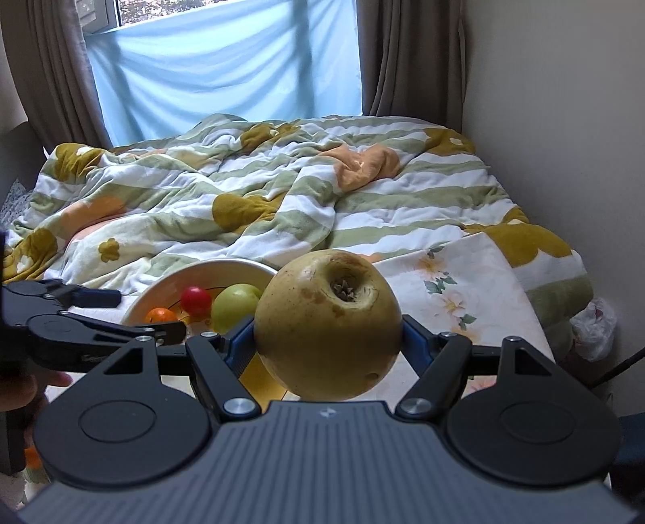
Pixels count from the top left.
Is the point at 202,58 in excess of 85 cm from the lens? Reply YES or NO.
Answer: YES
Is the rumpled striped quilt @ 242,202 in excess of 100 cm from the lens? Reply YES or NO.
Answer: NO
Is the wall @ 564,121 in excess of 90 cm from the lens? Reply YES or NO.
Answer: NO
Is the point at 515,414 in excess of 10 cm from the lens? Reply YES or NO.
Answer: NO
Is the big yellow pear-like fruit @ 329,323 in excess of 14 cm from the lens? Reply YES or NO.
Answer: NO
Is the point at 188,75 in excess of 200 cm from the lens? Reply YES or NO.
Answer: NO
